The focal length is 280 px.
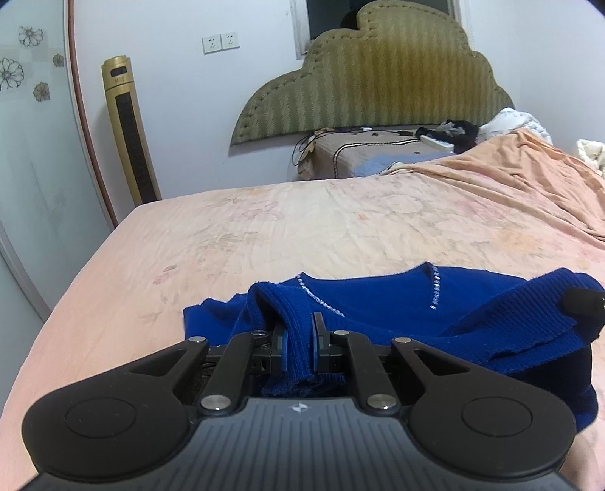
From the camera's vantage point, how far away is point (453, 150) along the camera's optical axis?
3.370ft

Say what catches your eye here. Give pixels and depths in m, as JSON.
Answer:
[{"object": "blue sweater", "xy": [377, 298], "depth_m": 0.340}, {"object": "bed", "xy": [265, 234], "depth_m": 0.498}]

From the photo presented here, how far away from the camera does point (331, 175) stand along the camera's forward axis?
1139 millimetres

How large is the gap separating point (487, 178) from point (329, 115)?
3.097ft

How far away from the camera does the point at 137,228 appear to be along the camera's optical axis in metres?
0.567

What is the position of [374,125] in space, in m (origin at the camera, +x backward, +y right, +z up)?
(-1.411, 0.414, 0.683)

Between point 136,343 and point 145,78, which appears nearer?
point 136,343

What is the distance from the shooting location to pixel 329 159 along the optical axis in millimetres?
1127

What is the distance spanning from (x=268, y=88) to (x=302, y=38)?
33.5 centimetres

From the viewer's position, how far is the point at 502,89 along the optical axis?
56.25 inches

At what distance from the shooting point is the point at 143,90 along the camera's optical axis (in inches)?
41.58

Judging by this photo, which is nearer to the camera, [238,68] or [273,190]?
[273,190]

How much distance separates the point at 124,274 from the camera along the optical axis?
425 millimetres

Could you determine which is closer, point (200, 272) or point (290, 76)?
point (200, 272)

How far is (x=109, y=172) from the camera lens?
120.5 cm

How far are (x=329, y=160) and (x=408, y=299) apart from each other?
90.7 cm

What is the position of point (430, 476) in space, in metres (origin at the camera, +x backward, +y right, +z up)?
(-0.035, 0.024, -0.041)

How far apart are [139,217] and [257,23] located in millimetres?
1118
